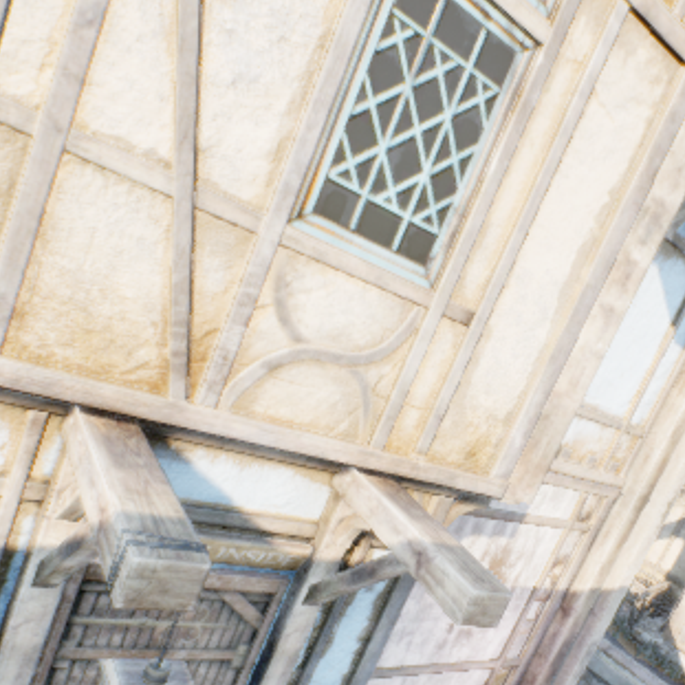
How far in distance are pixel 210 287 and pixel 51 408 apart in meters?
0.91

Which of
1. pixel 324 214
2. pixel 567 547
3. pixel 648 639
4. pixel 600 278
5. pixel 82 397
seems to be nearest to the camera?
pixel 82 397

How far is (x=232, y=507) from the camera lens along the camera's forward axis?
4081 mm

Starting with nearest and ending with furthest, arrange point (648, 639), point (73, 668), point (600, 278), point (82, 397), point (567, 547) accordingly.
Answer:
point (82, 397)
point (73, 668)
point (600, 278)
point (567, 547)
point (648, 639)

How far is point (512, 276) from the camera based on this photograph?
414cm

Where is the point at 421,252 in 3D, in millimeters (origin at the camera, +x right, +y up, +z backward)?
(449, 457, -3861)

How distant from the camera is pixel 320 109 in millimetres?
3417

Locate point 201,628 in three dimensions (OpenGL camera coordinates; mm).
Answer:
(-811, -1702, -4167)

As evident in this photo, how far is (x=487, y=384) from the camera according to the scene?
430 centimetres

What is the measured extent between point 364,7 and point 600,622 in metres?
7.14

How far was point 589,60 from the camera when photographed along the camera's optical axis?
3.90 meters

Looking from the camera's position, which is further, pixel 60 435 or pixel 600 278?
pixel 600 278

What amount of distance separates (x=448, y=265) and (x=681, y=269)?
12.5 feet

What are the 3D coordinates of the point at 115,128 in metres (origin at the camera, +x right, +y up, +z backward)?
(-0.84, 0.80, -3.18)

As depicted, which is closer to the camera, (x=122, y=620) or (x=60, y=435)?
(x=60, y=435)

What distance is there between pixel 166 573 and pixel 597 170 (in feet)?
10.7

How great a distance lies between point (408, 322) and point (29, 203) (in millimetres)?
1795

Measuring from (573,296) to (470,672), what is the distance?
4.75 metres

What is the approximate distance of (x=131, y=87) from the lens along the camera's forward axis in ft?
10.4

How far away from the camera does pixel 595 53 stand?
153 inches

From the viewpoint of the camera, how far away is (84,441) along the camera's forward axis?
10.4 feet

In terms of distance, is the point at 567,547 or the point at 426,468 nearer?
the point at 426,468

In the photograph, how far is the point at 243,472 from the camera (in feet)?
13.3
